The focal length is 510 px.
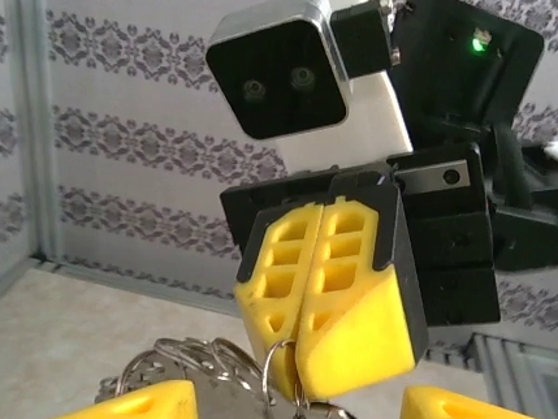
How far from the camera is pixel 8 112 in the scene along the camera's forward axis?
0.745 meters

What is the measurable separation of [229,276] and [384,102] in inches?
27.41

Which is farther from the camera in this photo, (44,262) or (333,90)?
(44,262)

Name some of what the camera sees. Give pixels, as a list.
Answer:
- pinched ring [279, 389]

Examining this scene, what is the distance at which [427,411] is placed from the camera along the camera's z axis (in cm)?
7.8

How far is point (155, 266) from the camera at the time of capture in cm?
87.3

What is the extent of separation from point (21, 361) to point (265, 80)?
1.997 ft

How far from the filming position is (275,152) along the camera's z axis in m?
0.743

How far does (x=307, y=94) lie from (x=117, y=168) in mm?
679

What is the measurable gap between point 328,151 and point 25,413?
542mm

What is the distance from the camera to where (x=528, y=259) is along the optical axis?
10.50 inches

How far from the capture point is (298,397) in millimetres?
132

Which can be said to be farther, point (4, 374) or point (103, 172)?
point (103, 172)

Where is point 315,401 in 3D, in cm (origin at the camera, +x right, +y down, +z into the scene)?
(1.0, 5.1, 13.4)

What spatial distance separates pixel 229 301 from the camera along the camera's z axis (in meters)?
0.841

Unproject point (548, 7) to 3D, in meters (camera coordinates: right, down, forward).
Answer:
(0.319, -0.240, 0.597)

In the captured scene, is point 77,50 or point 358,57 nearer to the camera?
point 358,57

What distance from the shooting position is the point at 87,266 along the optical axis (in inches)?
35.39
